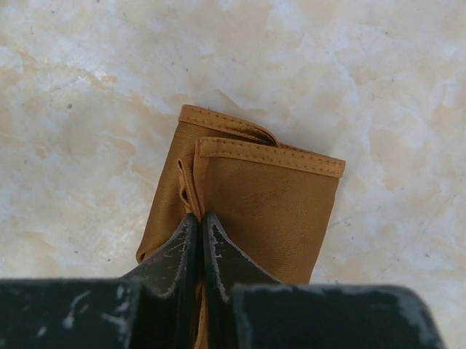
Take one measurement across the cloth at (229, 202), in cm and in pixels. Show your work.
Physical size ≈ 8.6 cm
Endpoints: (159, 181), (325, 232)
Size in pixels = sqrt((325 - 159)^2 + (232 - 181)^2) = 174 px
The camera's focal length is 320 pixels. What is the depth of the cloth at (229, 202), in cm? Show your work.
Distance from the camera = focal length * physical size / size in pixels = 320 * 8.6 / 174 = 15.8 cm
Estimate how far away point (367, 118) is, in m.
0.163
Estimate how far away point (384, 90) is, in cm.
16.2
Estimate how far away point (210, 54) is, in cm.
16.4
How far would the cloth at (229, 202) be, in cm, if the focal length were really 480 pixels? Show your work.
Distance from the camera = focal length * physical size / size in pixels = 480 * 8.6 / 174 = 23.7 cm
